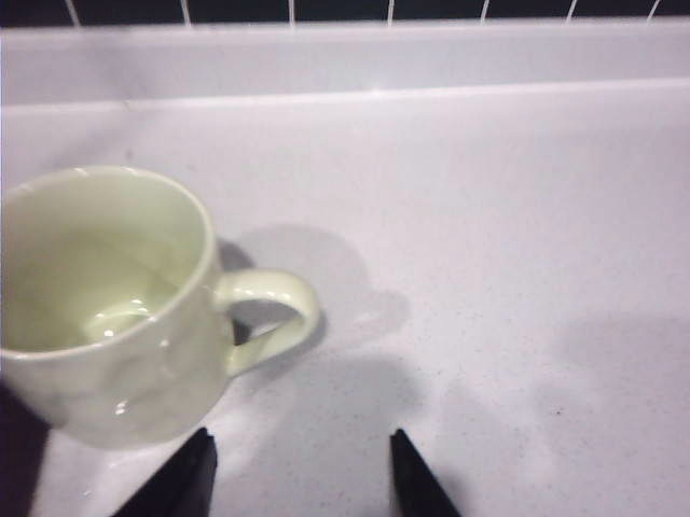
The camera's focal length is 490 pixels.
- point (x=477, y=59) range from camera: 414 mm.
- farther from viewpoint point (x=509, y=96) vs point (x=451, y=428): Point (x=509, y=96).
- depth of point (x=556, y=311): 279 mm.
